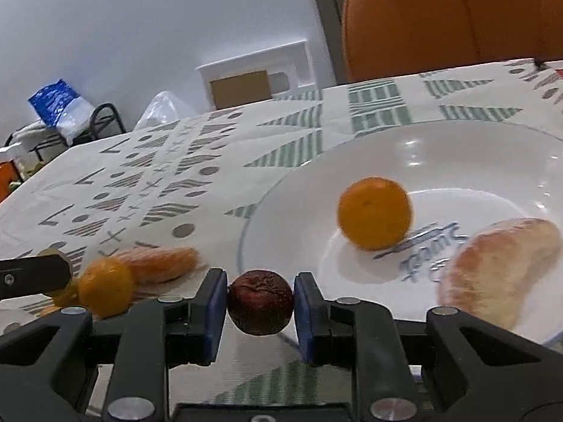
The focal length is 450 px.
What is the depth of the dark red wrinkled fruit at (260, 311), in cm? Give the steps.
Physical size ~ 1.9 cm
Opposite edges: (260, 269), (260, 336)
Apparent size = 336 - 269 = 67 px
Depth = focal length * physical size / apparent size = 450 * 1.9 / 67 = 12.8 cm
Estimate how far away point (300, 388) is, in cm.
19.1
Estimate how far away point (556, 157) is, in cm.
22.9
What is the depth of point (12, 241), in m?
0.420
